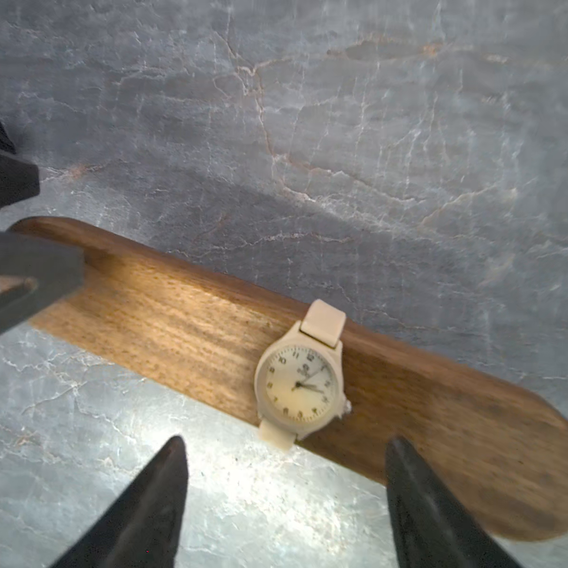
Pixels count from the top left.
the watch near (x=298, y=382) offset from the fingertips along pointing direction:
0.02 m
